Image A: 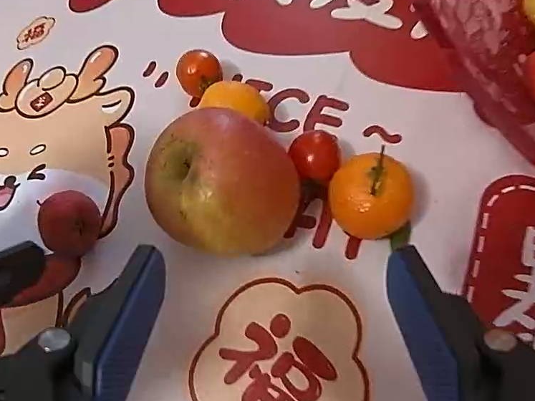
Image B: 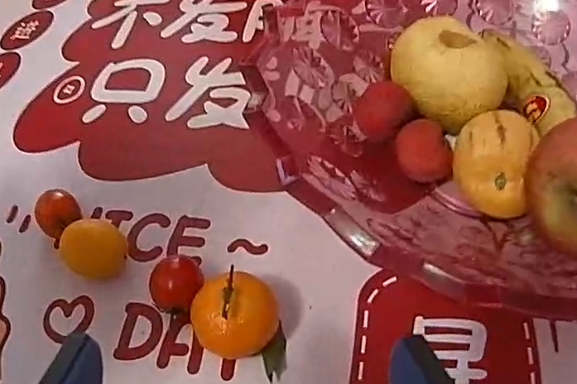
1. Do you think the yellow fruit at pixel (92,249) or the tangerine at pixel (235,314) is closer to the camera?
the tangerine
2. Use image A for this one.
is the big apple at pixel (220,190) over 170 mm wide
nope
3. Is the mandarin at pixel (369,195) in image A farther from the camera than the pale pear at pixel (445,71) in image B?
nope
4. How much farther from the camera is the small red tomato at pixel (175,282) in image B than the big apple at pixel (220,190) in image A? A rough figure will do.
71 mm
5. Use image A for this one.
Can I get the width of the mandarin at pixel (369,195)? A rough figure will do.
approximately 38 mm
